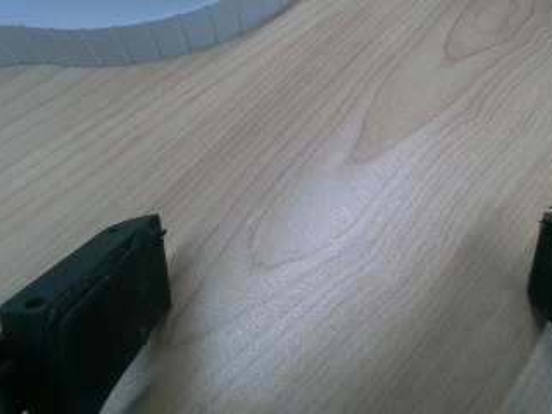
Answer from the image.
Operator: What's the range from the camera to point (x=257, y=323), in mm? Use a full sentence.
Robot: The depth of point (x=257, y=323) is 93 millimeters.
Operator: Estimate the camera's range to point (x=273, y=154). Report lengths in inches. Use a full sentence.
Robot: The distance from the camera to point (x=273, y=154) is 5 inches.
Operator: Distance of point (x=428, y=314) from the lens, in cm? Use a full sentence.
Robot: In camera coordinates, point (x=428, y=314) has a depth of 9 centimeters.
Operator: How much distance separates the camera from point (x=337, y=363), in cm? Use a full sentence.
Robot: Looking through the camera, point (x=337, y=363) is about 9 centimeters away.
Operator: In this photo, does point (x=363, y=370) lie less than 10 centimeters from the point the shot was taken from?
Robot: yes
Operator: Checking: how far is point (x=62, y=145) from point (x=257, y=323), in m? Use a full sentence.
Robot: Taking depth into account, point (x=62, y=145) and point (x=257, y=323) are 0.08 meters apart.
